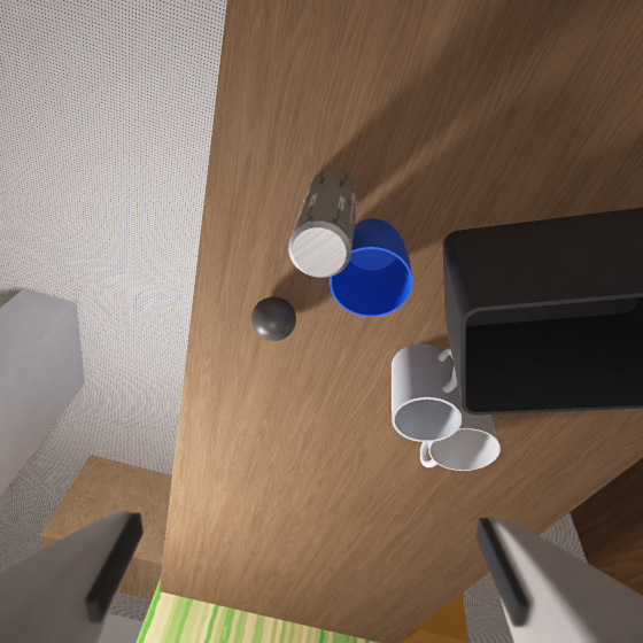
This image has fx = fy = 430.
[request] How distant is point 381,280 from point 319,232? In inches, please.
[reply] 6.5
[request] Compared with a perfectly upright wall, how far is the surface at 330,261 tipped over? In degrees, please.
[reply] 90
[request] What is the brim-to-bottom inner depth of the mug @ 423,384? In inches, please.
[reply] 3.7
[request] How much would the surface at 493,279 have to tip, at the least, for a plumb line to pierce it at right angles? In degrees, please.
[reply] 90
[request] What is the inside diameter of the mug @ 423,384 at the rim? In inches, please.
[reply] 3.0
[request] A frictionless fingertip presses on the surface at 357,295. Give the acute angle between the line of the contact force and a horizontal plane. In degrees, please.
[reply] 3
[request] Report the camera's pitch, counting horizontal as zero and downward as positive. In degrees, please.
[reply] 52
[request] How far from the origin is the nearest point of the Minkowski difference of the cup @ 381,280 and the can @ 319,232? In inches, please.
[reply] 0.3
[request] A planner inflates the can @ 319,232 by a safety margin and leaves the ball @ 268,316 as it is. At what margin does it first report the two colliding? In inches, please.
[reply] 4.6
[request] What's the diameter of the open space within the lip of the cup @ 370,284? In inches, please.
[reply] 3.1
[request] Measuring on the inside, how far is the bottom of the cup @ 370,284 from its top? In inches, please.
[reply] 3.1
